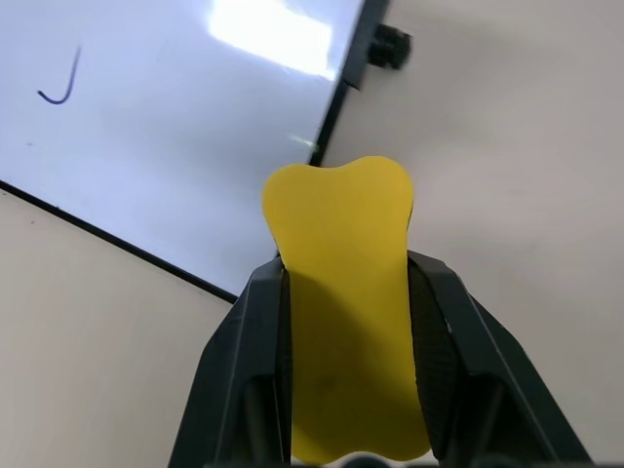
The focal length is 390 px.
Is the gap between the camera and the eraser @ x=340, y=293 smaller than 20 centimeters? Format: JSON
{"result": true}
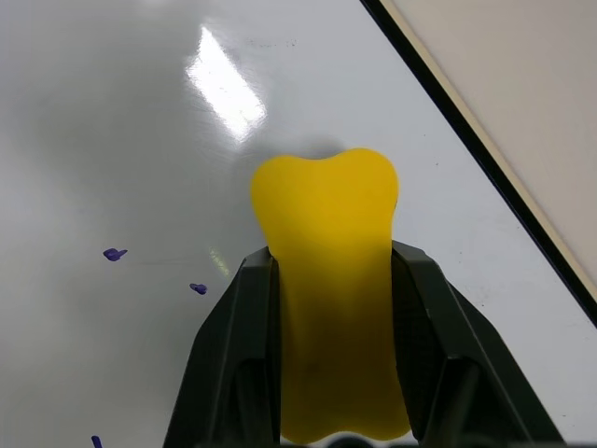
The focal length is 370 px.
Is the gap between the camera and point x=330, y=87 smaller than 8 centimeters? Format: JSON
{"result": false}
